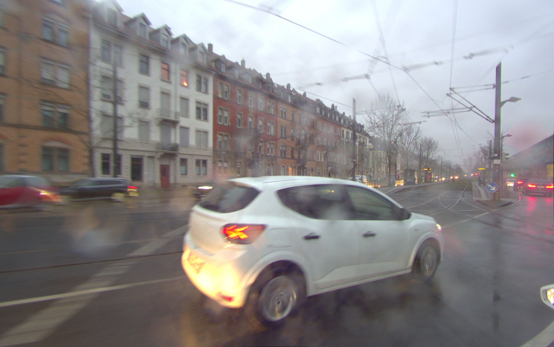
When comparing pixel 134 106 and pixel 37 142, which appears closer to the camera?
pixel 37 142

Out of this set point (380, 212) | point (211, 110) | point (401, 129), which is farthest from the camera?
point (211, 110)

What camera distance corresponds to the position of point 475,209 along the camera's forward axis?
58.4ft

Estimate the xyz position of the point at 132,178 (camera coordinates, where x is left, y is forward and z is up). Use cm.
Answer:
(1541, 2986, -29)

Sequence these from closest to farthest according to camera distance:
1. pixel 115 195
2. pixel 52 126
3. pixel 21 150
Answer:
1. pixel 115 195
2. pixel 21 150
3. pixel 52 126

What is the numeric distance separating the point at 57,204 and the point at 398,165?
38.7 meters

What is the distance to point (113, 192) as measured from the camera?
17.0m

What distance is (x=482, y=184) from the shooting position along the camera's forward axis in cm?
1756

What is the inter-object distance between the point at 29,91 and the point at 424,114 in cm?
3035

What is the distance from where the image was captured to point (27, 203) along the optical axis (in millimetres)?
12016

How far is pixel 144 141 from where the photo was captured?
30.7m

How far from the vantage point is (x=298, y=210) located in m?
3.10

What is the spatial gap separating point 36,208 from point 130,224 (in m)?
7.46

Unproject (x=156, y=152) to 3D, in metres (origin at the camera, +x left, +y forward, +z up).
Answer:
(13.60, 31.59, 2.49)

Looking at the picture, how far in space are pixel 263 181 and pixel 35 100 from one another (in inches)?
1112

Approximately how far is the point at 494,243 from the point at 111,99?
3289cm

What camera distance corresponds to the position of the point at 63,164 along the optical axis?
2479cm

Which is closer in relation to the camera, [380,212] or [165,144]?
[380,212]

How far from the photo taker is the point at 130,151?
2899cm

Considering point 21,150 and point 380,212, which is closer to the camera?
point 380,212

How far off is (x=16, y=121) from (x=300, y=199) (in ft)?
92.1

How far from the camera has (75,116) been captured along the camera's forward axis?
2511 centimetres

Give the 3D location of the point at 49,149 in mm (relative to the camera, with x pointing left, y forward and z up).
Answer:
(19471, 24050, 2095)
